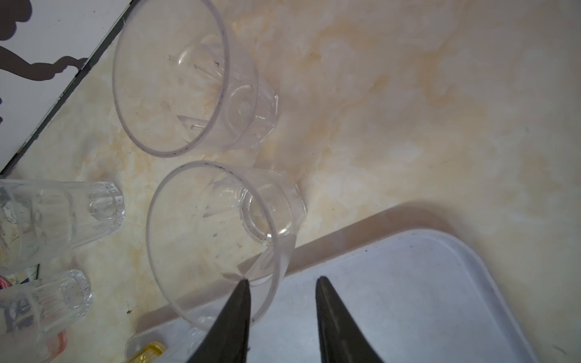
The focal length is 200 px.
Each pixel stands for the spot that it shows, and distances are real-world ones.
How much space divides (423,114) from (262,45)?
142mm

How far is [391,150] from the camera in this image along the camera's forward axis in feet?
0.495

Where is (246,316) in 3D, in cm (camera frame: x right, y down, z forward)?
(-1.5, 5.5, 8.3)

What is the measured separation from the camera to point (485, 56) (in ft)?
0.426

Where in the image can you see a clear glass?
(204, 226)

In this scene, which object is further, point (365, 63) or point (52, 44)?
point (52, 44)

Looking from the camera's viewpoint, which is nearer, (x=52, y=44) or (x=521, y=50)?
(x=521, y=50)

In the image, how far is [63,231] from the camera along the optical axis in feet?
0.685

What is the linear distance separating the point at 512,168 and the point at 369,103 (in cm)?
9.5

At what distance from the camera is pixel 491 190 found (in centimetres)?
13.1

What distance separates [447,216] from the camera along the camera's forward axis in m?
0.140

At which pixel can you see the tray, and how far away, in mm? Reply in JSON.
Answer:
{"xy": [408, 299], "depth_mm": 148}

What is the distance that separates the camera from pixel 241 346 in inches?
3.01

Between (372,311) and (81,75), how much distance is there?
0.471 meters

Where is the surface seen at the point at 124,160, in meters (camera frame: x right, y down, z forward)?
(-0.200, -0.014, 0.258)

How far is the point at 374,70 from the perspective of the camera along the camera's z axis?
0.153 meters

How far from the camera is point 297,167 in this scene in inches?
6.97

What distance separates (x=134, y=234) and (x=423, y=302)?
309 millimetres

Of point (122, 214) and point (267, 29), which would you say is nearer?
point (267, 29)
